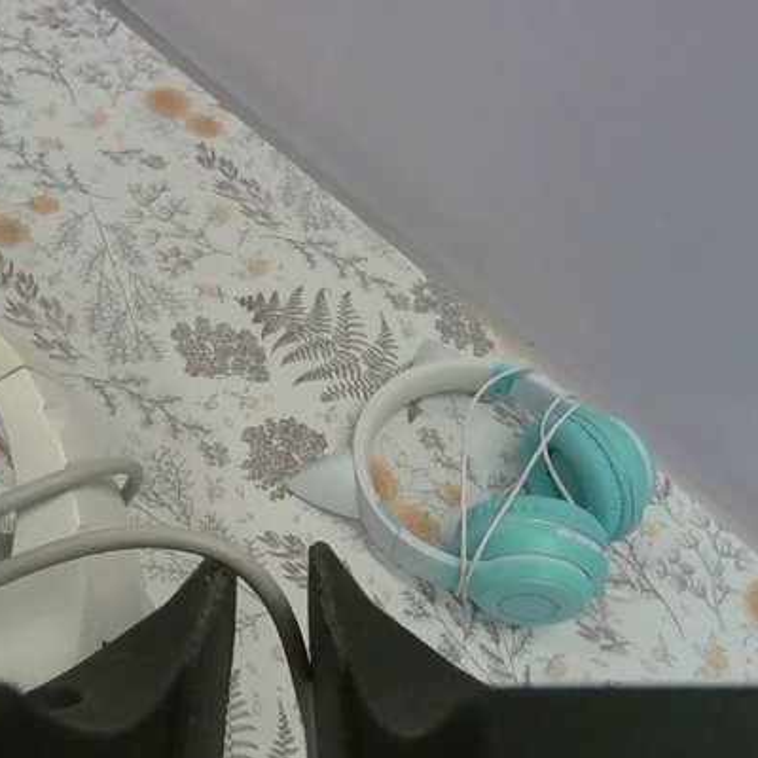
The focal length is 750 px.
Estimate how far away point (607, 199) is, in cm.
49.3
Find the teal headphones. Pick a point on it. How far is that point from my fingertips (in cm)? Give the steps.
Where the fingertips would meet: at (270, 559), depth ≈ 14.9 cm
Teal headphones: at (527, 558), depth ≈ 40.6 cm
Ahead = object depth - fingertip depth = 40.6 - 14.9 = 25.7 cm
Right of the fingertips ≈ 13.8 cm
Down from the fingertips ≈ 3.3 cm
Total distance = √(ahead² + right² + down²) = √(25.7² + 13.8² + 3.3²) = 29.4 cm
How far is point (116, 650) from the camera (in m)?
0.091
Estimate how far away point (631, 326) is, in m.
0.531
